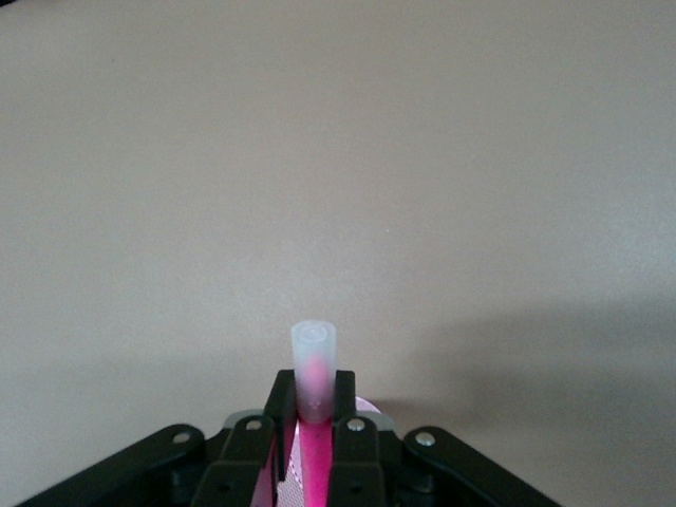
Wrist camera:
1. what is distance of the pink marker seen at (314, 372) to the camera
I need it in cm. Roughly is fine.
14 cm
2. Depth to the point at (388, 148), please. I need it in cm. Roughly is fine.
32 cm
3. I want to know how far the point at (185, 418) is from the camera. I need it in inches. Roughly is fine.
13 in
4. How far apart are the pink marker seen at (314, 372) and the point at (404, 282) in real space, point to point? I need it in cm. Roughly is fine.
18 cm
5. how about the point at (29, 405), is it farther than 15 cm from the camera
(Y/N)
Y
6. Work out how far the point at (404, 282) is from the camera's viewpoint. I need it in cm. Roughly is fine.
31 cm
